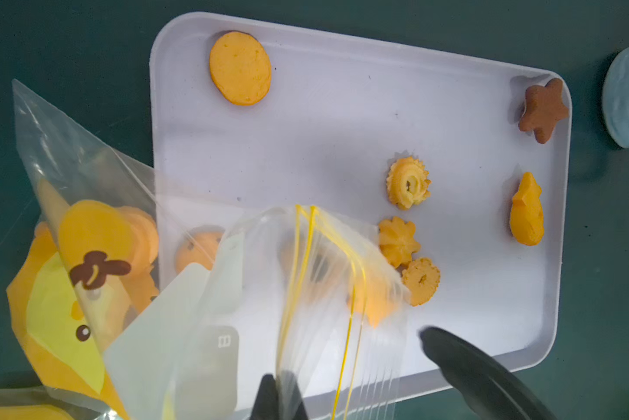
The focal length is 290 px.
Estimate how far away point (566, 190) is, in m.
0.305
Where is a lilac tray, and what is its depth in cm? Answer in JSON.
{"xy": [315, 127], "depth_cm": 21.6}
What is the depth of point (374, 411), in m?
0.249
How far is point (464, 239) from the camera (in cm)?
26.6
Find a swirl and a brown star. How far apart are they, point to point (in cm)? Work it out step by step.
Swirl: pixel (408, 183), depth ≈ 24.1 cm
Brown star: pixel (542, 109), depth ≈ 26.3 cm
Difference across the image ≈ 14.7 cm
Depth difference = 26.3 - 24.1 = 2.2 cm
Distance = √(difference across the image² + depth difference²) = √(14.7² + 2.2²) = 14.9 cm
